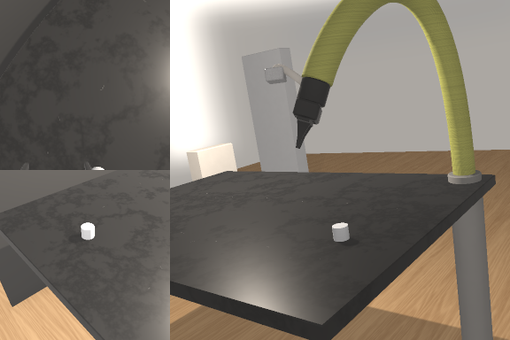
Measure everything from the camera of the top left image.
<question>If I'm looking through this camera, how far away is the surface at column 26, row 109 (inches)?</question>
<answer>Approximately 13.1in.</answer>
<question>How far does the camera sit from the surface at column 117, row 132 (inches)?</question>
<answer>Approximately 12.1in.</answer>
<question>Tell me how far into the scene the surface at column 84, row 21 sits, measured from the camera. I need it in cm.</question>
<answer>Approximately 36.3cm.</answer>
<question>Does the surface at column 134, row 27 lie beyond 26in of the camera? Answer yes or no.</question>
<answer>No.</answer>
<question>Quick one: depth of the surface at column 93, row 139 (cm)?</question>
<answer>Approximately 30.9cm.</answer>
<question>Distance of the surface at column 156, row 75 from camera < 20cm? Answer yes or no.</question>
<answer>No.</answer>
